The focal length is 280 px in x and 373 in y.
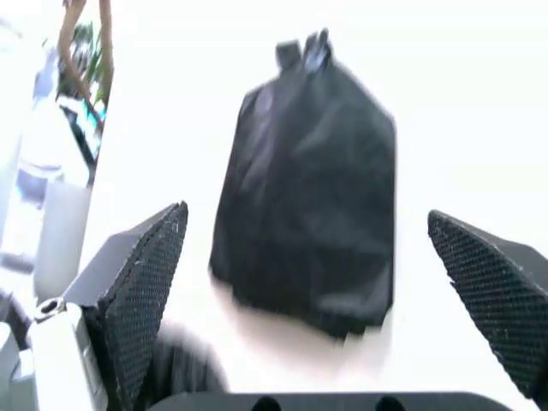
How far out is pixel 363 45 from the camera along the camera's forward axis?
52.9 centimetres

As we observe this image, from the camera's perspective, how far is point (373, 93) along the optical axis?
51.4 centimetres

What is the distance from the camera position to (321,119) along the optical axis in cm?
49.5

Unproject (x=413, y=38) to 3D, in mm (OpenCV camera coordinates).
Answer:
(258, -230, 499)

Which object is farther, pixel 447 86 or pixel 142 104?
pixel 142 104

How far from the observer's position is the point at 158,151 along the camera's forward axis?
67.4 cm

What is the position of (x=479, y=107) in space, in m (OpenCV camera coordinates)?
(0.343, -0.124, 0.452)

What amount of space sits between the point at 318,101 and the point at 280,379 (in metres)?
0.40

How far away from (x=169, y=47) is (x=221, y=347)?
0.55 meters

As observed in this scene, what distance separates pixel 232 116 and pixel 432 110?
39.2 centimetres

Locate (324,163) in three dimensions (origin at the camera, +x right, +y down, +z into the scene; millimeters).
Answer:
(93, -57, 483)

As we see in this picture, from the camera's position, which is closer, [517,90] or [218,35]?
[517,90]

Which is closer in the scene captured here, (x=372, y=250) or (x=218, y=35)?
(x=372, y=250)

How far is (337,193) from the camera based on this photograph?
0.47 metres

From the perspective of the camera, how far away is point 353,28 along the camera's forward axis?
54.0cm

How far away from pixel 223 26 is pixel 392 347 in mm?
612

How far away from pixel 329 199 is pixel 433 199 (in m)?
0.17

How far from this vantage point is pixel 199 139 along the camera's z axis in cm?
63.8

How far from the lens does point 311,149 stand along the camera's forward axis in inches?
19.36

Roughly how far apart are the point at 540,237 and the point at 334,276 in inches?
12.06

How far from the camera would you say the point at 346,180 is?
18.57 inches
